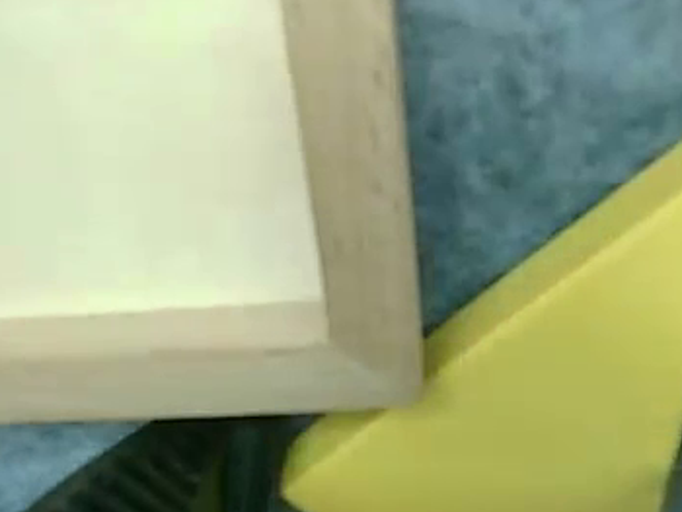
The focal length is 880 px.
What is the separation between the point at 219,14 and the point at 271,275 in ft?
0.101

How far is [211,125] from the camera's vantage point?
0.093 m

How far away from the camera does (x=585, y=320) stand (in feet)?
0.322

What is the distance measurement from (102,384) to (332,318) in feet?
0.088

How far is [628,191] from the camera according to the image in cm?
9.5

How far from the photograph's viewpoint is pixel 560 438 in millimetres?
107

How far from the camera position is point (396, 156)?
3.23 inches

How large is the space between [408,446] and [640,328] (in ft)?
0.100

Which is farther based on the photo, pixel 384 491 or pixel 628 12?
pixel 384 491

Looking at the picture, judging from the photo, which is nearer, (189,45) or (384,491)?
(189,45)

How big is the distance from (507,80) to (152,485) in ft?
0.188

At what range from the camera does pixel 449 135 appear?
92mm

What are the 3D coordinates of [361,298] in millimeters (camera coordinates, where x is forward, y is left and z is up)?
(93, -2, -5)

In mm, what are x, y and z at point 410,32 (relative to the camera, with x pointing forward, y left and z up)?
(86, -7, 22)

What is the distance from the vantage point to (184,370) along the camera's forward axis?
0.325 ft

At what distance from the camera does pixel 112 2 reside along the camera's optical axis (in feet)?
0.282

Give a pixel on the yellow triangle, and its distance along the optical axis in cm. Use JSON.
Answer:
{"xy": [538, 409], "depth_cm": 10.4}
